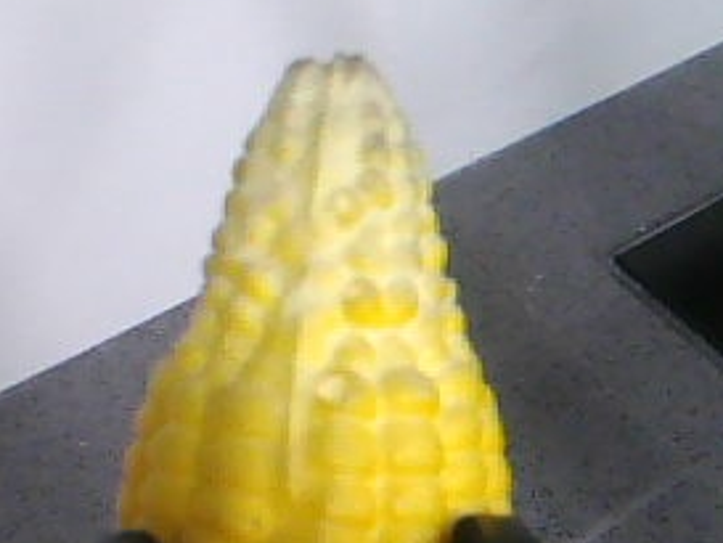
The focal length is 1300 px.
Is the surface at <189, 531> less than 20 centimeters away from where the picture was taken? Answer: Yes.
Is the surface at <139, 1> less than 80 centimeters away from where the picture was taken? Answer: Yes.
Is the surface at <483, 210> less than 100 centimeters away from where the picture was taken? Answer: Yes.
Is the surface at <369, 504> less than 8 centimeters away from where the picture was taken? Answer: No.
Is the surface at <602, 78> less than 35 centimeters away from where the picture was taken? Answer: No.
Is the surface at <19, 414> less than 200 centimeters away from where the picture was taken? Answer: Yes.
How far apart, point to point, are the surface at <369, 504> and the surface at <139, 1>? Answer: 46.3 centimeters.
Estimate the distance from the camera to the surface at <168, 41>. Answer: 56.2 centimeters.
